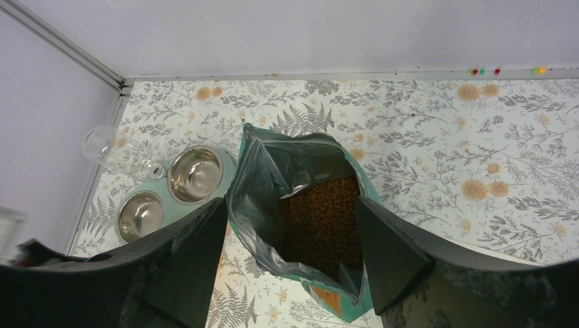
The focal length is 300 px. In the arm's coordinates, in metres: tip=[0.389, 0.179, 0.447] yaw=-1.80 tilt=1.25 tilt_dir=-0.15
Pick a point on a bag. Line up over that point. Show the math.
Bag: pixel (286, 163)
Spot straight below the gripper: (351, 258)
Error right in the picture ~ -0.040 m
Error up in the picture ~ 0.077 m
Picture right, in the arm's axes = (cos(yaw), sin(yaw)) = (cos(-1.80), sin(-1.80)) = (-0.227, -0.974)
Picture up, in the arm's axes = (-sin(yaw), cos(yaw)) = (0.974, -0.227)
Move = error right * picture right + error up * picture up = -0.040 * (-0.227, -0.974) + 0.077 * (0.974, -0.227) = (0.084, 0.021) m
New position = tip + move = (0.389, 0.179) + (0.084, 0.021) = (0.473, 0.200) m
Distance to move = sqrt(0.084**2 + 0.021**2) = 0.087 m
Already lined up (within 0.02 m)? 0.087 >= 0.02, so no
